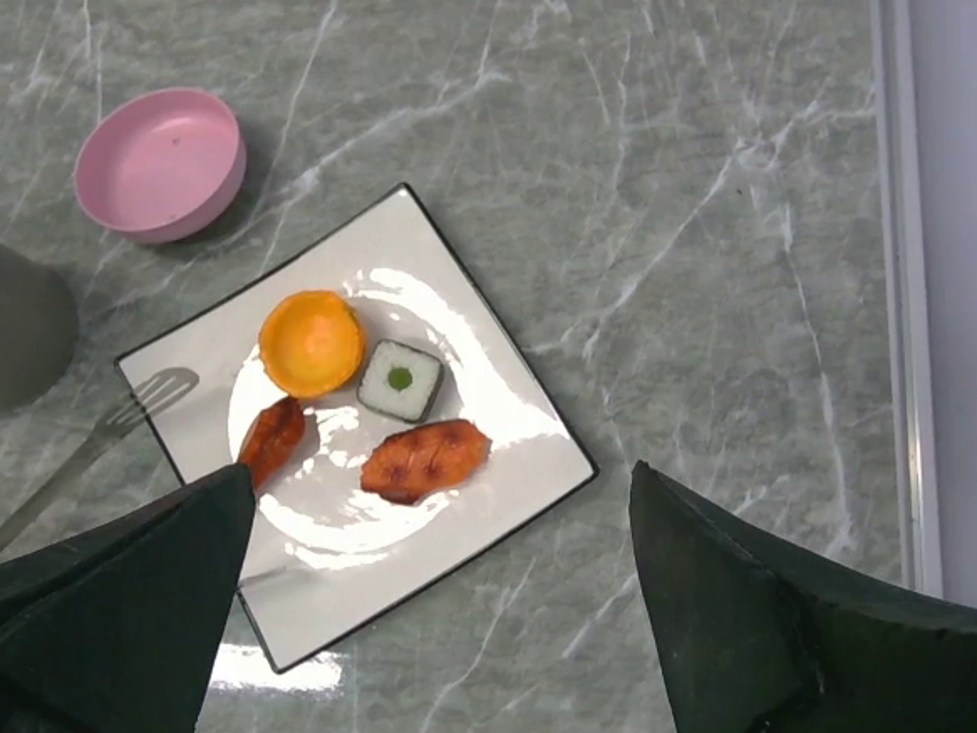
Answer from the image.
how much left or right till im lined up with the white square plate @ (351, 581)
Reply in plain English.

Just about 0.06 meters to the left.

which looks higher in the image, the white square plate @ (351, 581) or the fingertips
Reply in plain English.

In the image, the fingertips appear higher than the white square plate @ (351, 581).

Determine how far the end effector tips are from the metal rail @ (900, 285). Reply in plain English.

About 0.38 meters.

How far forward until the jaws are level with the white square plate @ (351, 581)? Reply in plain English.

Approx. 0.08 meters.

